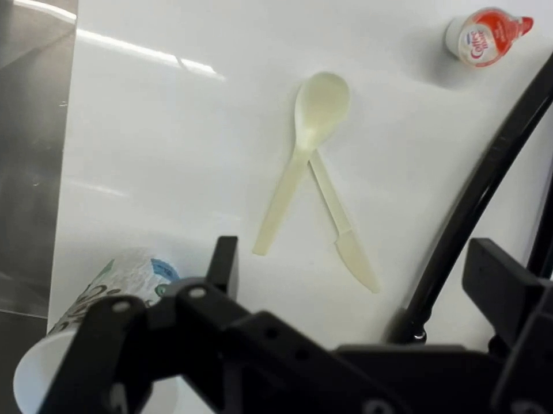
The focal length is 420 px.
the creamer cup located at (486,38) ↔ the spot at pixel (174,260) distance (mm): 263
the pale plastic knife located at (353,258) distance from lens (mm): 343
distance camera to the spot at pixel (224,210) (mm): 318
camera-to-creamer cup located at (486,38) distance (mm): 258
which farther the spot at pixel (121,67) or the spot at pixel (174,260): spot at pixel (174,260)
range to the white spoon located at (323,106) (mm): 290
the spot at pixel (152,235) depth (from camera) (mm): 322
